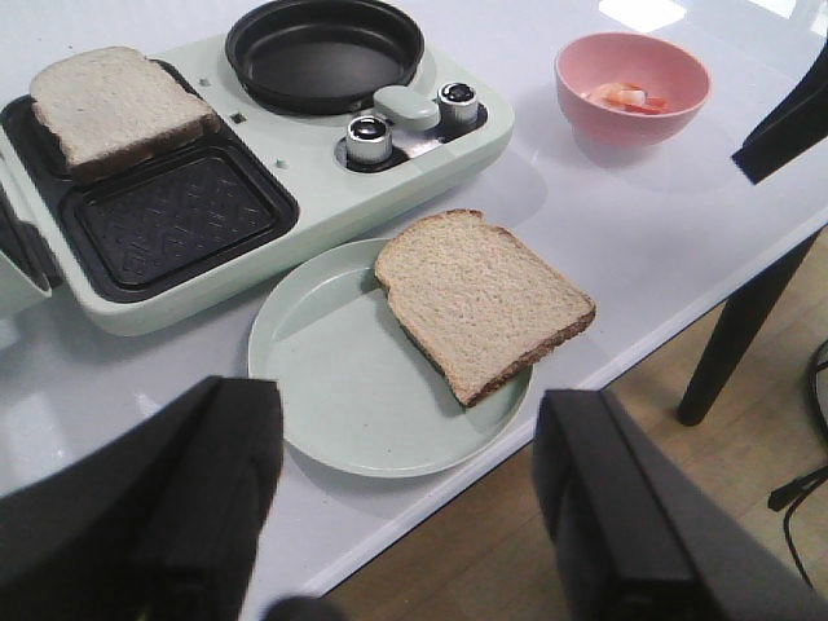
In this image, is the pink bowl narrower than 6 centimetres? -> No.
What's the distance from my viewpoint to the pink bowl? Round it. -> 60 centimetres.
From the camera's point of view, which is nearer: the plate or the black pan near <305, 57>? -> The plate.
